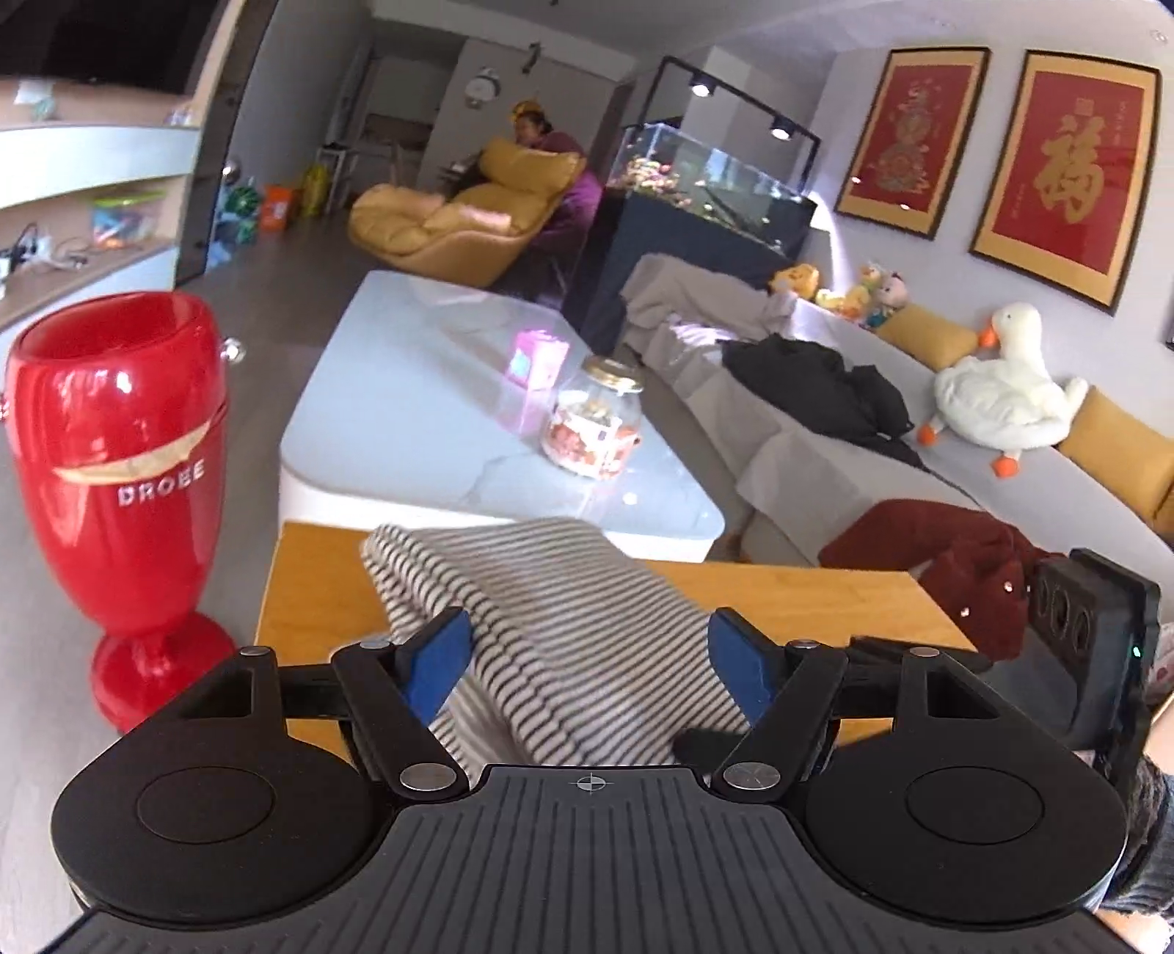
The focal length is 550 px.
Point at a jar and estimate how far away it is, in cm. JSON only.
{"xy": [593, 428], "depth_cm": 70.1}
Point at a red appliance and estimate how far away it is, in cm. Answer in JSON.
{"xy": [140, 452], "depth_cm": 34.4}
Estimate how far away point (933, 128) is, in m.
1.694
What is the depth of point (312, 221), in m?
4.136
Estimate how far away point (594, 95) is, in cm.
480.2
